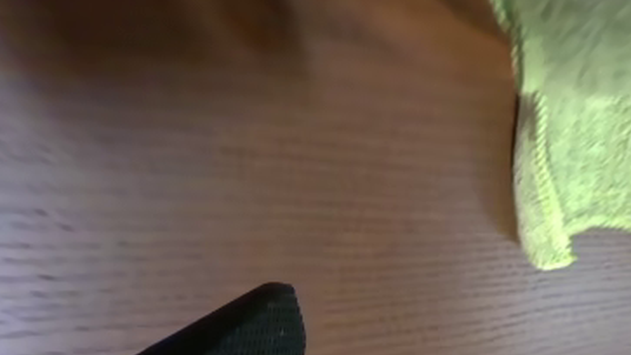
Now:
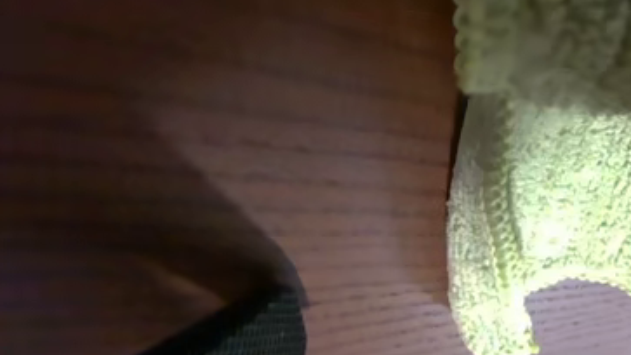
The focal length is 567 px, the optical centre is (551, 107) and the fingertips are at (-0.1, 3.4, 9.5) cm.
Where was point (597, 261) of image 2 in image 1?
[612, 212]
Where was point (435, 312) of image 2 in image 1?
[510, 247]
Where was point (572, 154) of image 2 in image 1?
[584, 137]
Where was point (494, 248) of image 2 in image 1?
[542, 189]
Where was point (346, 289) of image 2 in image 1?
[454, 227]
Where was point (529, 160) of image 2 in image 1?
[558, 140]
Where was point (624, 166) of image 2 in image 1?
[620, 143]
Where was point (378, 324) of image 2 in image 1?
[476, 251]
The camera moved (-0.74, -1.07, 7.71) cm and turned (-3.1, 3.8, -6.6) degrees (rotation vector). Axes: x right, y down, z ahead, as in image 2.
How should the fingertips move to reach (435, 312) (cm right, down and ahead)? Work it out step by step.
Same point in image 1: (510, 247)
Lens distortion: small
Without the rotation = (510, 247) rotated by (3.1, -3.8, 6.6) degrees = (459, 208)
Shift in y = 208 - 312 = -104 px
Pixels from centre = 208 - 107 = 101 px
Depth = (focal length × move down - pixels from centre × move ahead) / shift = (567 × (-1.07) - 101 × 7.71) / (-104) = (-606.69 - 778.71) / (-104) = -1385.4 / (-104) = 13.3 cm
Right of the camera = (x - centre x) × depth / focal length = (435 - 551) × 13.3 / 567 = -2.7 cm
Down from the camera = (y - centre y) × depth / focal length = (312 - 107) × 13.3 / 567 = 4.8 cm
From the fingertips = (right, down, depth) - fingertips = (-2.7, 4.8, 13.3) - (-0.1, 3.4, 9.5) = (-2.6, 1.4, 3.8) cm
Would closing now pinch that exact spot? no
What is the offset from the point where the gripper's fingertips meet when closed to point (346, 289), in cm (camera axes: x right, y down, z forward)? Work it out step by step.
Same point in image 1: (454, 227)
Lens distortion: small
Without the rotation = (454, 227) rotated by (3.1, -3.8, 6.6) degrees = (404, 183)
Shift in y = 183 - 289 = -106 px
Pixels from centre = 183 - 107 = 76 px
Depth = (focal length × move down - pixels from centre × move ahead) / shift = (567 × (-1.07) - 76 × 7.71) / (-106) = (-606.69 - 585.96) / (-106) = -1192.65 / (-106) = 11.3 cm
Right of the camera = (x - centre x) × depth / focal length = (346 - 551) × 11.3 / 567 = -4.1 cm
Down from the camera = (y - centre y) × depth / focal length = (289 - 107) × 11.3 / 567 = 3.6 cm
From the fingertips = (right, down, depth) - fingertips = (-4.1, 3.6, 11.3) - (-0.1, 3.4, 9.5) = (-4.0, 0.2, 1.8) cm
Would closing now pinch that exact spot? maybe
